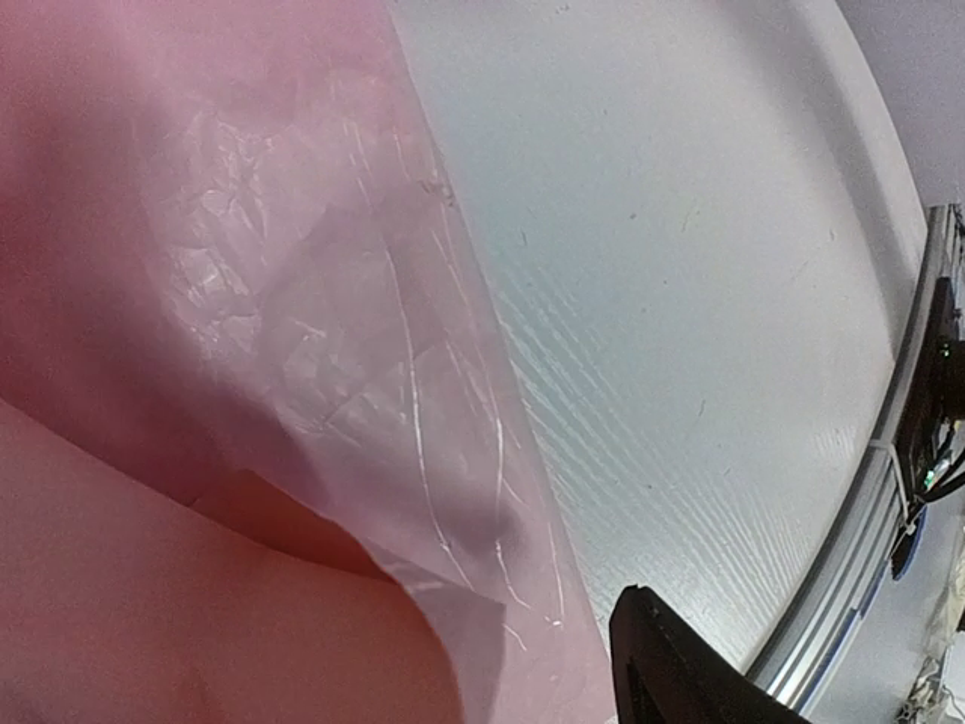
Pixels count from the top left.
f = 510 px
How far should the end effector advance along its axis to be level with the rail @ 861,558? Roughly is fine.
96 mm.
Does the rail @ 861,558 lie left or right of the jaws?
Right.
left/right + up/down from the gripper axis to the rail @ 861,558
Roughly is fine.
Right: 241 mm; down: 129 mm.
